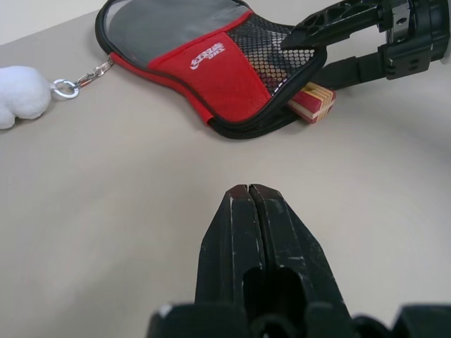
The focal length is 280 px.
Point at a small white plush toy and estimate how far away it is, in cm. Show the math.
Pixel: (25, 94)
Edge pixels: (25, 67), (25, 118)
Span in the image = 118 - 67 = 51 px
True span ≈ 4.0 cm
Distance = focal length × true span / span in the image = 280 × 4.0 / 51 = 22.0 cm
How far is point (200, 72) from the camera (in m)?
0.235
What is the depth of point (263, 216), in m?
0.072
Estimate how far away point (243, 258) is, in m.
0.061
